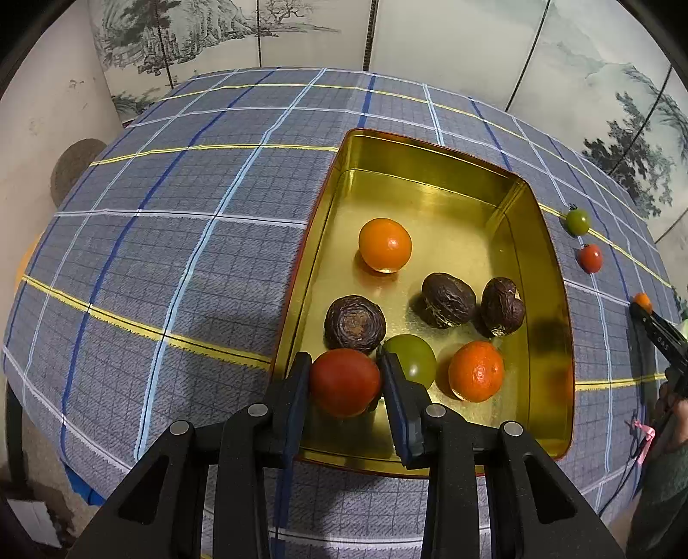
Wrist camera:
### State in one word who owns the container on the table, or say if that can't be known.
Unknown

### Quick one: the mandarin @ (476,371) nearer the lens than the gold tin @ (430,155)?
Yes

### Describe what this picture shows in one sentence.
A black gripper reaches over a gold tin holding orange, red, green and dark wrinkled fruits on a checked tablecloth, with a few small fruits and another dark gripper at the right.

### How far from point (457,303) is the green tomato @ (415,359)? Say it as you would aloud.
Five centimetres

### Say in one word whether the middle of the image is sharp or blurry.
Sharp

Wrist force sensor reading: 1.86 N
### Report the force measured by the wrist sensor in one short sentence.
The wrist sensor measures a force of 1.86 N.

